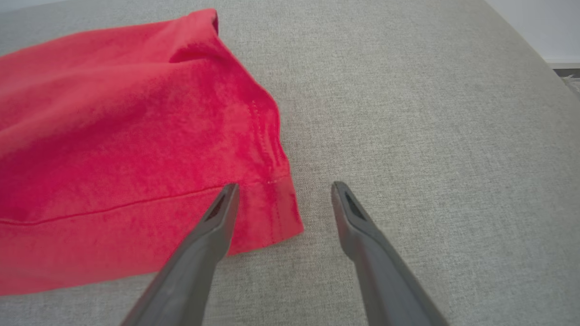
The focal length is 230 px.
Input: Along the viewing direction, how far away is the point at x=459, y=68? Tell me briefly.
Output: It's 20.2 centimeters away.
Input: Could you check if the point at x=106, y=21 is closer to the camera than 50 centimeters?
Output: Yes.
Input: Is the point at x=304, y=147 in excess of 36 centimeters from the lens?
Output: No.
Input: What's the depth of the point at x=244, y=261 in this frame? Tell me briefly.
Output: About 12.3 centimeters.
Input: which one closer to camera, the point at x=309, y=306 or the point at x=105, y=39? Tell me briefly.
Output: the point at x=309, y=306
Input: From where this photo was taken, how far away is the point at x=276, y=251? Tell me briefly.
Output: The point at x=276, y=251 sits about 12.5 centimeters away.
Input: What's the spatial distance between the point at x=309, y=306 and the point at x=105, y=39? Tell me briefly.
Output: I'd say 20.2 centimeters.
